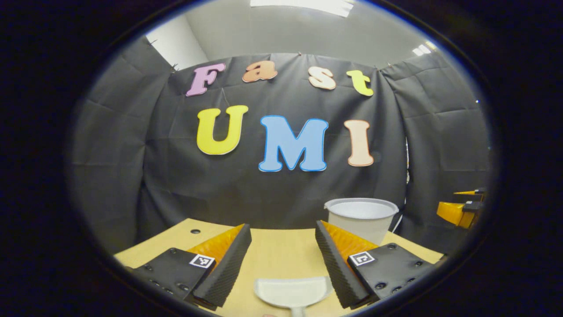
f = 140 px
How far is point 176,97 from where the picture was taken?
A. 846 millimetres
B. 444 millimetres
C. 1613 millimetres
A.

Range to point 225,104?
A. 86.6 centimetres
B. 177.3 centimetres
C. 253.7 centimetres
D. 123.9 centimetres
A.

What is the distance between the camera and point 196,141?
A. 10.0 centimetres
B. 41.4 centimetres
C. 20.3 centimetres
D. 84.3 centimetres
D.

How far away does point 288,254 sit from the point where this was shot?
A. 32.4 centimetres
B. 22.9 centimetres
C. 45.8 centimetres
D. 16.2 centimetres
C.

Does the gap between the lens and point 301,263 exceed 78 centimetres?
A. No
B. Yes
A.

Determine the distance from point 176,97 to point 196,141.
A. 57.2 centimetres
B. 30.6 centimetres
A.

